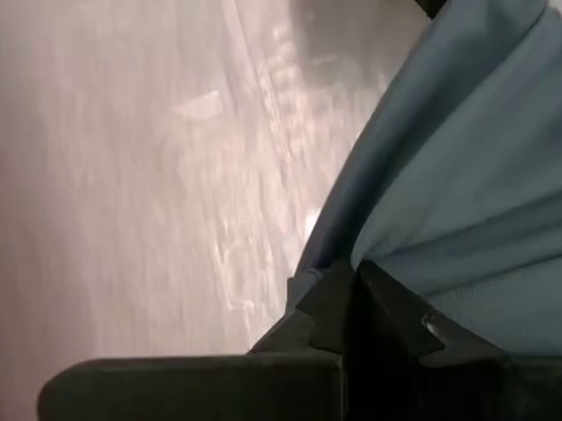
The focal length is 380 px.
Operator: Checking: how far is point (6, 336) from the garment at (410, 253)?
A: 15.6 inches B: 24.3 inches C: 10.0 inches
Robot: C
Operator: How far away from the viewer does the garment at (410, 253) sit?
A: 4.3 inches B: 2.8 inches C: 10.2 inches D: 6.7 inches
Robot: A
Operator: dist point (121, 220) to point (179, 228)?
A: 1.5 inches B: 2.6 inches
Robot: A
